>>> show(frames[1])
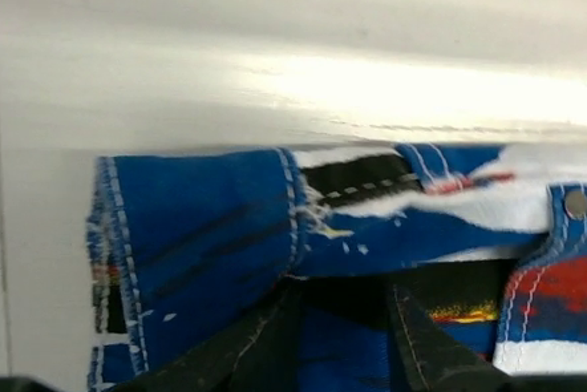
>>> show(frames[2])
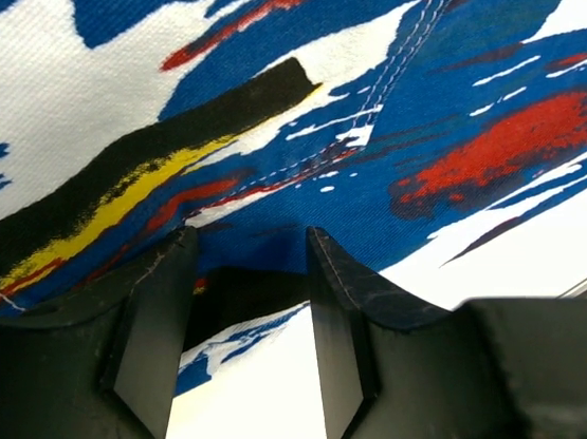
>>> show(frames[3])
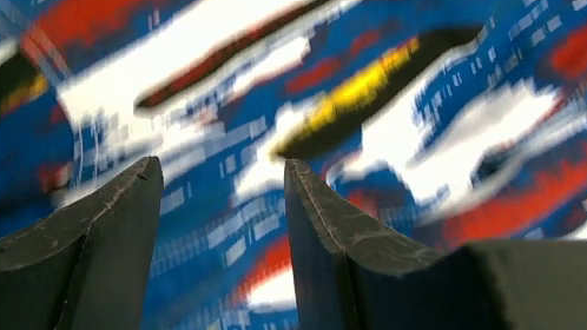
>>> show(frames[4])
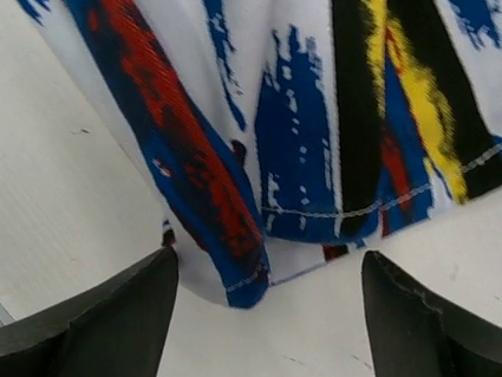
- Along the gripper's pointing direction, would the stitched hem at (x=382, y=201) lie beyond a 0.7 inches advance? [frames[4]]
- Yep.
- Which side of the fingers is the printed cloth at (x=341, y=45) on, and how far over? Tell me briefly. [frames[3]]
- Maybe 2 inches right.
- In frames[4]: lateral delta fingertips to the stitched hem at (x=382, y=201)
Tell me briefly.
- Best guess: 2 inches right.
